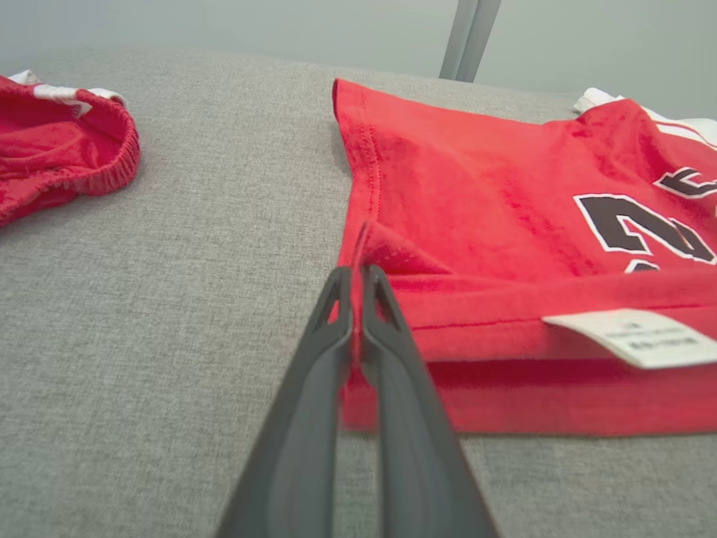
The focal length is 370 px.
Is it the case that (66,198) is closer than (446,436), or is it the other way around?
(446,436)

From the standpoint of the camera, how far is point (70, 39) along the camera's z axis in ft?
1.931

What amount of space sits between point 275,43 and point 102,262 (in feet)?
1.972

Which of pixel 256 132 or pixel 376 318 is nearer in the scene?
pixel 376 318

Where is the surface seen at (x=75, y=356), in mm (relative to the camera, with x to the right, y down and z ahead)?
(-105, 32, 129)

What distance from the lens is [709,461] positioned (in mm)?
138

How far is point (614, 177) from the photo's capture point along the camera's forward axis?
23.8 centimetres

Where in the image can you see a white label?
(641, 339)

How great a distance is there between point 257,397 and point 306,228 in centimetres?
8.5

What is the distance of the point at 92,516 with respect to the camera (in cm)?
10.5

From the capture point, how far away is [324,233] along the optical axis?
0.181 m

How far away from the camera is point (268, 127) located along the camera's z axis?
0.239m

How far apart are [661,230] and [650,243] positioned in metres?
0.017

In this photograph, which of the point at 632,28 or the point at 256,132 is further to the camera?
the point at 632,28

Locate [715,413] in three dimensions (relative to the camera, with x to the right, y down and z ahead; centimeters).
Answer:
(14.2, 5.8, 14.4)

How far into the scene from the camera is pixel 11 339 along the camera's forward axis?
0.129 metres

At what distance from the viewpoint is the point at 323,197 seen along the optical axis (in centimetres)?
19.8

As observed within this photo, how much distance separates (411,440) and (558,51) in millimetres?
793
